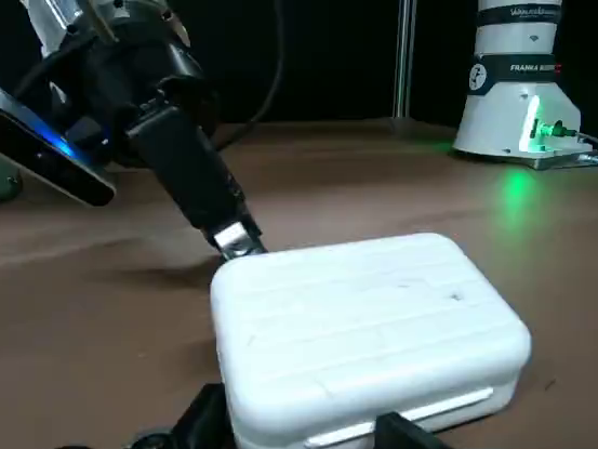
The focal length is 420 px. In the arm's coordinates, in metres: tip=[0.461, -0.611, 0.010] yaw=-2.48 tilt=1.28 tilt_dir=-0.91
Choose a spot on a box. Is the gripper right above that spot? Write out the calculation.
Box: at (361, 326)
Spot straight below the gripper: (308, 401)
Gap right in the image ≈ 0.019 m
Gap up in the image ≈ -0.002 m
Image right, in the arm's axes = (cos(yaw), sin(yaw)) = (cos(-2.48), sin(-2.48)) = (-0.789, -0.614)
Image up, in the arm's axes = (-sin(yaw), cos(yaw)) = (0.614, -0.789)
Move = gap right · image right + gap up · image up = 0.019 · (-0.789, -0.614) + (-0.002) · (0.614, -0.789) = (-0.016, -0.010) m
New position = tip + move = (0.461, -0.611) + (-0.016, -0.010) = (0.445, -0.621) m
Distance to move = √((-0.016)² + (-0.010)²) = 0.019 m
Lined up (within 0.02 m)? 0.019 < 0.02, so yes
